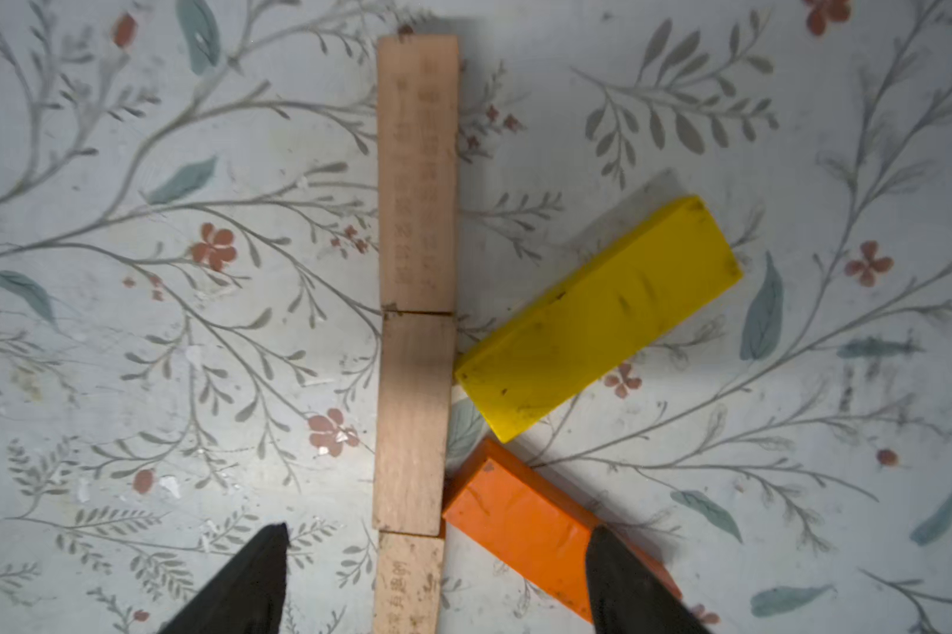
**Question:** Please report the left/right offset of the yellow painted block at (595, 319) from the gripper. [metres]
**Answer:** right 0.049 m

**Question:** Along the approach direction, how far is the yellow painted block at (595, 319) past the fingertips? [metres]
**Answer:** 0.052 m

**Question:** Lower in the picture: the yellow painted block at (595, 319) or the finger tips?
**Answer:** the finger tips

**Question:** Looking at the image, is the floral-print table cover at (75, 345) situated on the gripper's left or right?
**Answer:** left

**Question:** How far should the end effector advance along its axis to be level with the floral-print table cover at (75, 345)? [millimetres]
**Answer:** 67 mm

